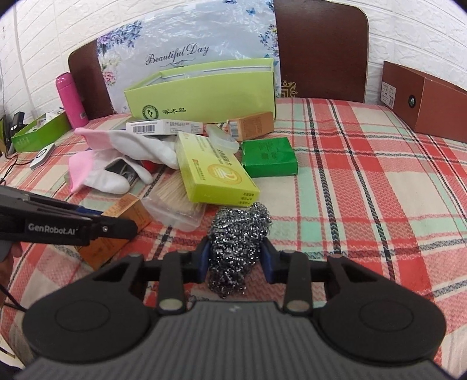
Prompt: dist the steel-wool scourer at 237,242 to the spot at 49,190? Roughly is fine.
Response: 381 mm

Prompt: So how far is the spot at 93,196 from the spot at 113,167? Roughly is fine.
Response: 57 mm

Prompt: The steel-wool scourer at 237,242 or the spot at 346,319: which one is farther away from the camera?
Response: the steel-wool scourer at 237,242

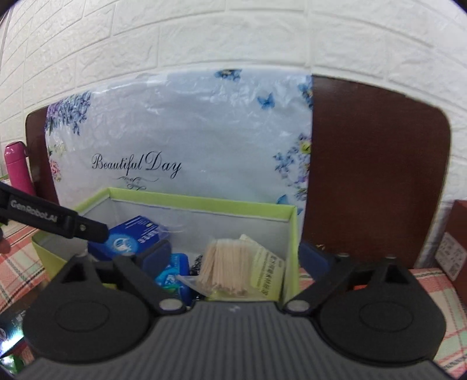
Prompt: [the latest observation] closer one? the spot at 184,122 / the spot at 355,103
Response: the spot at 355,103

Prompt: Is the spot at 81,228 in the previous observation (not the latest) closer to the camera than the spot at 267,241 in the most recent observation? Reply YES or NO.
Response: YES

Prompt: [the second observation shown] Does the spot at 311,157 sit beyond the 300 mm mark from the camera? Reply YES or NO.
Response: NO

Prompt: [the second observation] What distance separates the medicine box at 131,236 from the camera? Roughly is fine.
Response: 241 mm

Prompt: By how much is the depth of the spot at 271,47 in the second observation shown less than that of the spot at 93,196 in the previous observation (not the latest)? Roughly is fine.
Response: 43 mm

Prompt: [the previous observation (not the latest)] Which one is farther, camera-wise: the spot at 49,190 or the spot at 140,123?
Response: the spot at 49,190

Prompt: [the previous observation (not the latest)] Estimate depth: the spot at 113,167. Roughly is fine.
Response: 254 mm

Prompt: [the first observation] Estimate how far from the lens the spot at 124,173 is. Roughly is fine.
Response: 255 mm

